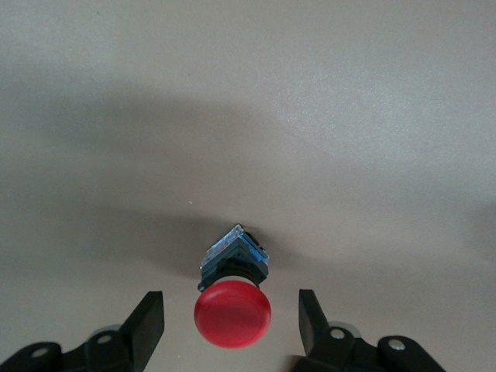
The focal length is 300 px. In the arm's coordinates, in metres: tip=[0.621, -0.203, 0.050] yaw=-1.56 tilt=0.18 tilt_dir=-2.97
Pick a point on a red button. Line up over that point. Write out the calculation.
Red button: pixel (233, 315)
Going straight down, the gripper lands at: (231, 302)
Error right in the picture ≈ 0.002 m
Error up in the picture ≈ 0.006 m (as if seen from straight overhead; perspective puts the point's pixel below the landing spot)
Picture right, in the arm's axes = (cos(yaw), sin(yaw)) = (cos(-1.56), sin(-1.56)) = (0.011, -1.000)
Picture up, in the arm's axes = (-sin(yaw), cos(yaw)) = (1.000, 0.011)
Move = error right × picture right + error up × picture up = 0.002 × (0.011, -1.000) + 0.006 × (1.000, 0.011) = (0.006, -0.002) m
Target = tip + move = (0.621, -0.203) + (0.006, -0.002) = (0.627, -0.205) m
Distance to move = √(0.006² + (-0.002)²) = 0.006 m
Lined up before moving (within 0.02 m)? 0.006 < 0.02, so yes
